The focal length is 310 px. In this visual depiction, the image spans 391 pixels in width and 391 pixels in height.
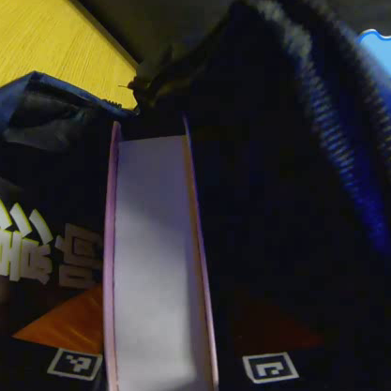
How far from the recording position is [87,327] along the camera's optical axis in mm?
79

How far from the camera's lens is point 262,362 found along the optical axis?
0.07 metres

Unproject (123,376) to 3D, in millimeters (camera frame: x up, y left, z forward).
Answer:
(-56, 17, 65)

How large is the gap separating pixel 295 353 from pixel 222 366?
0.065 feet

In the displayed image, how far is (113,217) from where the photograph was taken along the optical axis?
0.09 meters

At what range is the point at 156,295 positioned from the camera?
0.08 meters

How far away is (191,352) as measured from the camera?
0.231 ft

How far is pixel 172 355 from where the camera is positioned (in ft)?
0.23

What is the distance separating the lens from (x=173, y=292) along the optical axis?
0.261 ft

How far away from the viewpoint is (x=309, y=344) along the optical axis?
0.07 meters

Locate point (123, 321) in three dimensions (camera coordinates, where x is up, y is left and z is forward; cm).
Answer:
(-4.0, 1.9, 7.5)

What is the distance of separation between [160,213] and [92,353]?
2.03 inches

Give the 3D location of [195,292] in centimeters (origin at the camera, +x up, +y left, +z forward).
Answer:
(-3.1, 0.0, 8.0)

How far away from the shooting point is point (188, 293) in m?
0.08
